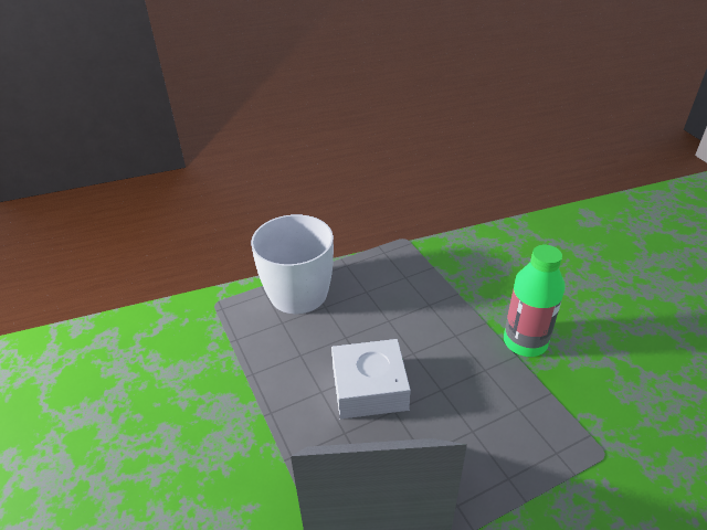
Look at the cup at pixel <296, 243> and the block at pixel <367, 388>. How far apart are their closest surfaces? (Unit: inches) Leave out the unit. 3.4
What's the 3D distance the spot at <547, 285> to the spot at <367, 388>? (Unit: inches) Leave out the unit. 8.6
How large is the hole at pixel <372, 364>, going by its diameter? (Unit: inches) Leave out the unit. 1.4
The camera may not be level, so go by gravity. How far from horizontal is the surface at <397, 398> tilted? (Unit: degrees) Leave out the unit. 90
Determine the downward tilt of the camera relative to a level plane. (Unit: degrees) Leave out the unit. 41
